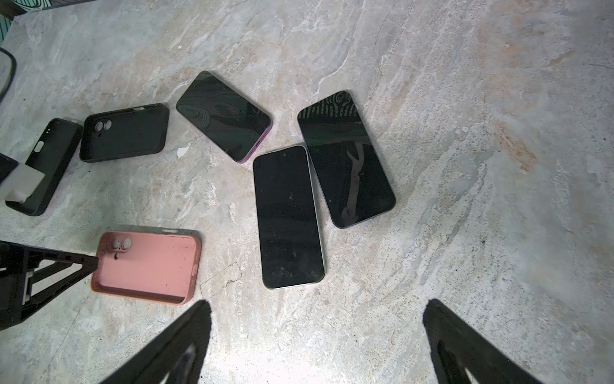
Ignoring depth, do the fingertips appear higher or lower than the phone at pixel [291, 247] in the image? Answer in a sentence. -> The fingertips are lower in the image.
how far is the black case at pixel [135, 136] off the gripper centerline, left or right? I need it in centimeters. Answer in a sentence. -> Centering the tool tip on the black case at pixel [135, 136] calls for a sideways translation of 27.2 centimeters left.
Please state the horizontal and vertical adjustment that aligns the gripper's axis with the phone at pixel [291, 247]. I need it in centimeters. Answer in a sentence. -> The alignment correction needed for the phone at pixel [291, 247] in gripper coordinates is 2.4 centimeters left and 7.3 centimeters down.
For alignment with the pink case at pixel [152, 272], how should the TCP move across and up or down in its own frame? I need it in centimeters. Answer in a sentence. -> To center the pink case at pixel [152, 272] on the tool axis, the gripper moves 20.4 centimeters left and 12.3 centimeters down.
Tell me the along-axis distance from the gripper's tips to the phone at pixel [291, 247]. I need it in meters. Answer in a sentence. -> In the gripper's forward direction, the gap from the tips to the phone at pixel [291, 247] measures 0.124 meters.
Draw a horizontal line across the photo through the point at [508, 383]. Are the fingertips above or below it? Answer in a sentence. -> In the photo, the fingertips are above the point at [508, 383].
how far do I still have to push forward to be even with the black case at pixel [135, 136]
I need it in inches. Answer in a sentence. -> Projected onto the approach axis, the distance from the fingertips to the black case at pixel [135, 136] comes to 10.6 inches.
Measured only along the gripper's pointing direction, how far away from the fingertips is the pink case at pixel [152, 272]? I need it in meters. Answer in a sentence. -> In the gripper's forward direction, the gap from the tips to the pink case at pixel [152, 272] measures 0.139 meters.
